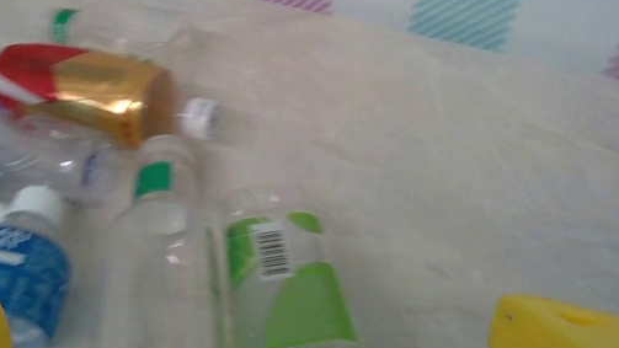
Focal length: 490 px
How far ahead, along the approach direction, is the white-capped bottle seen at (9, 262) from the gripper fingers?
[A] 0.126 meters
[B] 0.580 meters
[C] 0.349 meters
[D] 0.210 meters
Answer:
[A] 0.126 meters
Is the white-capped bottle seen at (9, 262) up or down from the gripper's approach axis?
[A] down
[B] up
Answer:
[A] down
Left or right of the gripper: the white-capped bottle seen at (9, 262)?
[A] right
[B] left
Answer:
[B] left
